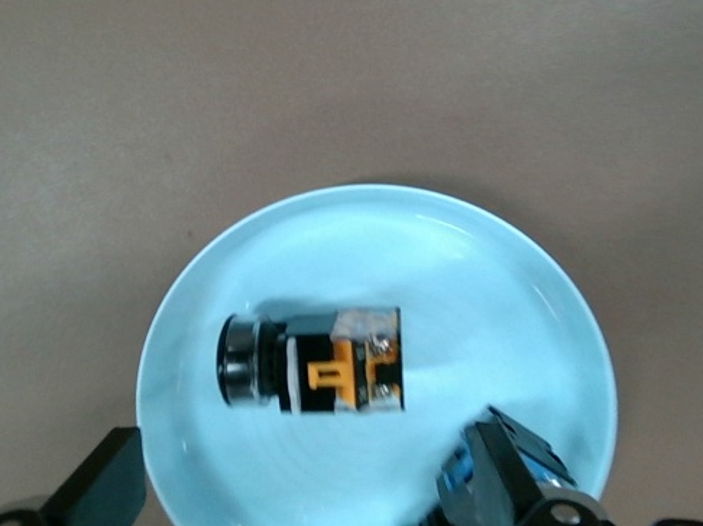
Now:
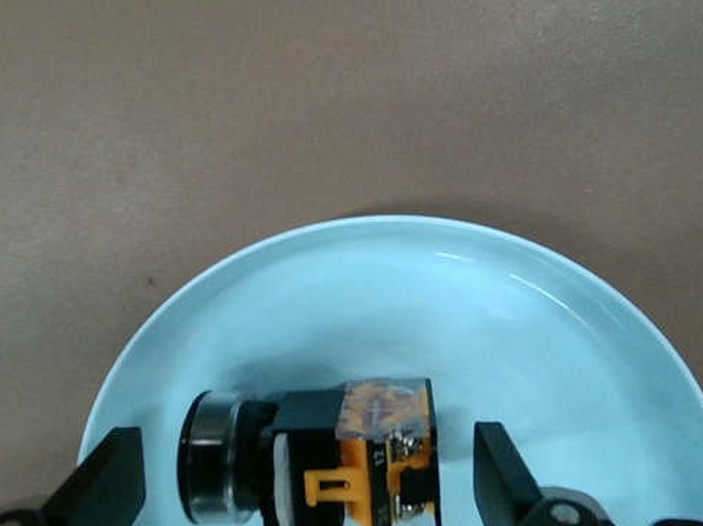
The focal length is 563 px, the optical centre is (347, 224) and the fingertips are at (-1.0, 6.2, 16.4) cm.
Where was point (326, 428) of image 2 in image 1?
[323, 334]
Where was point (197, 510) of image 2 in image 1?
[232, 395]
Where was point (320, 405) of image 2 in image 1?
[319, 320]
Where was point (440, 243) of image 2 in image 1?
[409, 207]
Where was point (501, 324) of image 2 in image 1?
[455, 269]
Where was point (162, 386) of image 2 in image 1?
[199, 316]
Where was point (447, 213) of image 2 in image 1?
[414, 183]
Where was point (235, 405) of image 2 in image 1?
[256, 323]
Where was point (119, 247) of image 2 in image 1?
[166, 208]
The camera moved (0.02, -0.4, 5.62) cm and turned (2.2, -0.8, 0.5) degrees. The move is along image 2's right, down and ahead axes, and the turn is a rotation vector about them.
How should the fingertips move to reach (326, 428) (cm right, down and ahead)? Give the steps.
Match in image 1: (323, 334)
Lens distortion: small
With the camera's turn undone = (323, 334) rotated by (-2.2, 0.8, -0.5) degrees = (332, 357)
Parallax in y = 357 - 428 = -71 px
Pixels from centre = 357 - 224 = 133 px
Depth = (focal length × move down - pixels from centre × move ahead) / parallax = (563 × (-0.4) - 133 × 5.62) / (-71) = (-225.2 - 747.46) / (-71) = -972.66 / (-71) = 13.7 cm
Right of the camera = (x - centre x) × depth / focal length = (326 - 347) × 13.7 / 563 = -0.5 cm
Down from the camera = (y - centre y) × depth / focal length = (428 - 224) × 13.7 / 563 = 5.0 cm
From the fingertips = (right, down, depth) - fingertips = (-0.5, 5.0, 13.7) - (-1.0, 6.2, 16.4) = (0.5, -1.2, -2.7) cm
If I closed now, would that point be between the fingertips? maybe
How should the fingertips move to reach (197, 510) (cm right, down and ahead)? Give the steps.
Match in image 1: (232, 395)
Lens distortion: small
With the camera's turn undone = (232, 395) rotated by (-2.2, 0.8, -0.5) degrees = (240, 419)
Parallax in y = 419 - 510 = -91 px
Pixels from centre = 419 - 224 = 195 px
Depth = (focal length × move down - pixels from centre × move ahead) / parallax = (563 × (-0.4) - 195 × 5.62) / (-91) = (-225.2 - 1095.9) / (-91) = -1321.1 / (-91) = 14.5 cm
Right of the camera = (x - centre x) × depth / focal length = (197 - 347) × 14.5 / 563 = -3.9 cm
Down from the camera = (y - centre y) × depth / focal length = (510 - 224) × 14.5 / 563 = 7.4 cm
From the fingertips = (right, down, depth) - fingertips = (-3.9, 7.4, 14.5) - (-1.0, 6.2, 16.4) = (-2.9, 1.2, -1.9) cm
If I closed now, would that point be between the fingertips? maybe
